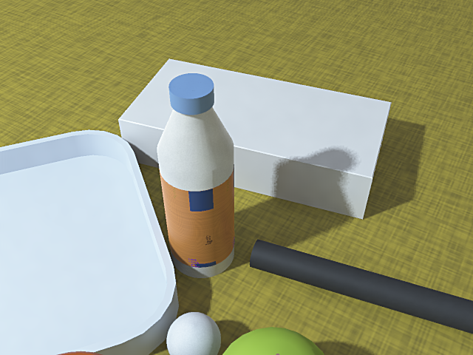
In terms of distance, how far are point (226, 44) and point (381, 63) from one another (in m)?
0.210

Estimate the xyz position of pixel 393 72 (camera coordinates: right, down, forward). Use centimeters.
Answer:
(20.1, -13.4, 68.8)

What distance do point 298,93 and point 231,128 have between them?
0.090 meters

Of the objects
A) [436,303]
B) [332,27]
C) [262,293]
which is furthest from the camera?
[332,27]

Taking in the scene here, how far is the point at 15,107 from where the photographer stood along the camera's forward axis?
2.082 ft

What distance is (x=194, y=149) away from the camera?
36.8 centimetres

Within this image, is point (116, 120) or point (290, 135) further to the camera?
point (116, 120)

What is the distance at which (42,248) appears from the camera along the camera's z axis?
0.479 m

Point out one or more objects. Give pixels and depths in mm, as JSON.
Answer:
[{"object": "bottle", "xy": [197, 180], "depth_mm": 379}]

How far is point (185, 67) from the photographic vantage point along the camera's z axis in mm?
596

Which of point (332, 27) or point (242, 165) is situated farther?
point (332, 27)

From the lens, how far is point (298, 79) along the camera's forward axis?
677mm

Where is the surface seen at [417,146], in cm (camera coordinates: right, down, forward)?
(19.7, -3.4, 58.4)

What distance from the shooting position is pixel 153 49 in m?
0.730

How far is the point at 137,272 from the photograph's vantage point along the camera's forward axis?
46.0cm

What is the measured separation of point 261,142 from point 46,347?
0.252 meters

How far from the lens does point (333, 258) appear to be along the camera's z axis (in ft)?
1.556

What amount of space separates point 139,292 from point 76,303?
5.1 cm
